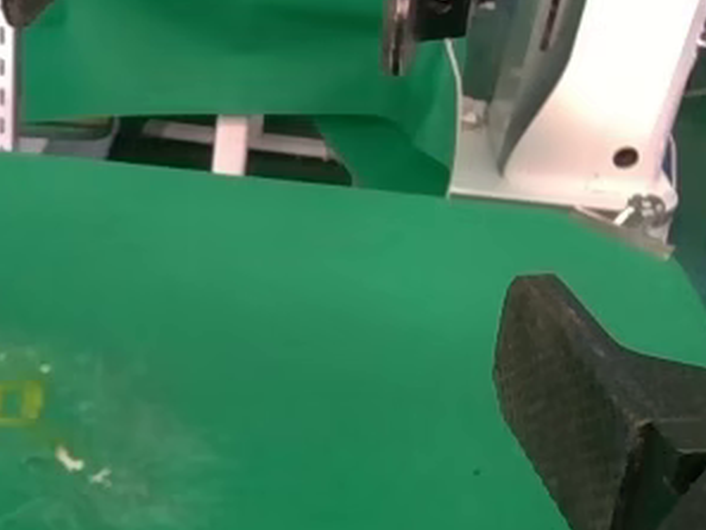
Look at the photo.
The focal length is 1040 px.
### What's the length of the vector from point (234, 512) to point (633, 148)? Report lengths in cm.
Approximately 162.3 cm.

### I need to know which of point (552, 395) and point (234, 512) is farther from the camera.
Point (234, 512).

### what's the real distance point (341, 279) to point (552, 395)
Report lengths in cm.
Approximately 56.3 cm.

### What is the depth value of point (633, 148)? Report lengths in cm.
Approximately 201.3 cm.

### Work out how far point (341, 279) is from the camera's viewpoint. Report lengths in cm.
Approximately 71.2 cm.

